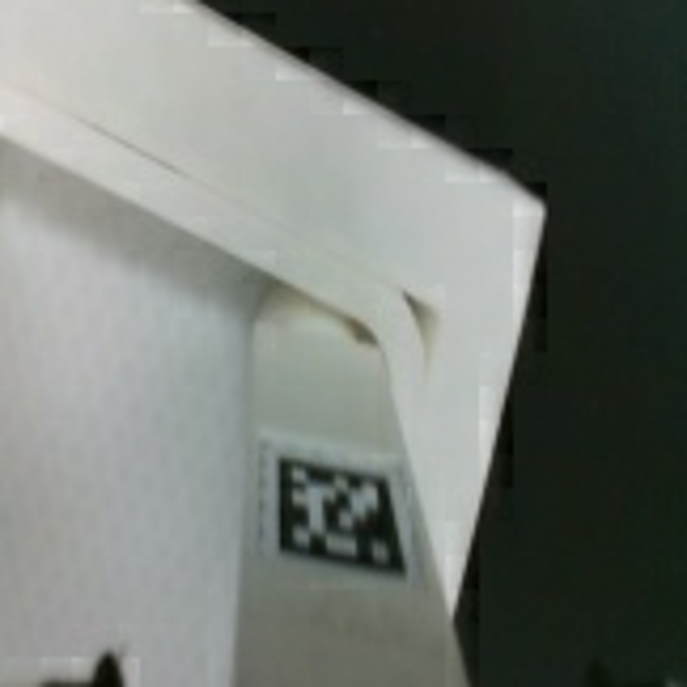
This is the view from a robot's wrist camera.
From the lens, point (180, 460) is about 8 inches away.
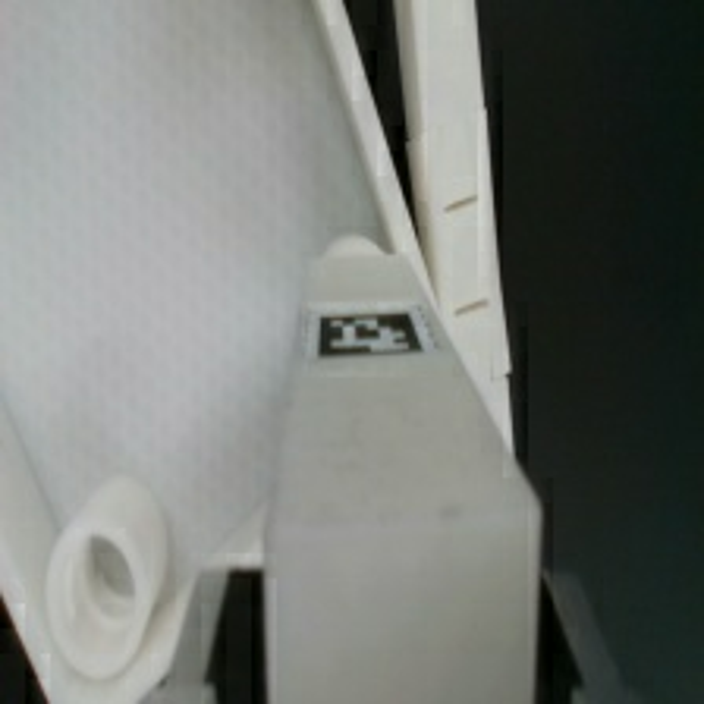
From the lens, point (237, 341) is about 7 inches away.
